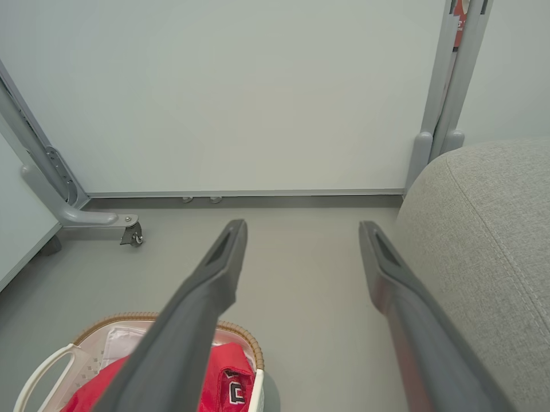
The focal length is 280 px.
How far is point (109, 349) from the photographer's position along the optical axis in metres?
0.45

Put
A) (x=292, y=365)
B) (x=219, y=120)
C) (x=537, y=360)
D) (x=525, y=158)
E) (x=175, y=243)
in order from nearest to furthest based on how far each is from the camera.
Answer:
(x=537, y=360) < (x=525, y=158) < (x=292, y=365) < (x=219, y=120) < (x=175, y=243)

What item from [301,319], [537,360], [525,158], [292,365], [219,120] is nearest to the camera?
[537,360]

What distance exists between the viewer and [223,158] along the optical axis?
73.7 centimetres

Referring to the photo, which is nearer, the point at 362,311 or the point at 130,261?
the point at 362,311

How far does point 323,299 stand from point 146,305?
15.29 inches

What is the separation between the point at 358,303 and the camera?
0.57 metres

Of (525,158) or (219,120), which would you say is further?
(219,120)

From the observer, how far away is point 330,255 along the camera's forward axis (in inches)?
26.56

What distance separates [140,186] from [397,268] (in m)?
0.87

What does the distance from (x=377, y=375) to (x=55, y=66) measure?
912 mm

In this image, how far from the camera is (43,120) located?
2.409 ft

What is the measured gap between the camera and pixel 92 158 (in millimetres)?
794

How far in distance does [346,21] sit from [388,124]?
0.23 m

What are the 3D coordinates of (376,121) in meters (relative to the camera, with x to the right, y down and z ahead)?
(0.228, -0.190, 0.620)

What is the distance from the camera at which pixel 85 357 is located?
43.1cm

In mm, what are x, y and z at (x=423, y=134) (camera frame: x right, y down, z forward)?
(335, -161, 613)

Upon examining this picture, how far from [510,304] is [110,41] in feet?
2.54

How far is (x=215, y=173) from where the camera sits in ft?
2.53

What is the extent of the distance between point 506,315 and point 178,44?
673mm

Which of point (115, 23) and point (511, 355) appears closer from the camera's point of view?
point (511, 355)

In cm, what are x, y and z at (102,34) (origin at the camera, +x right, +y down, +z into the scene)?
(-35.2, -35.2, 58.2)

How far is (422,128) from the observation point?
2.022 ft
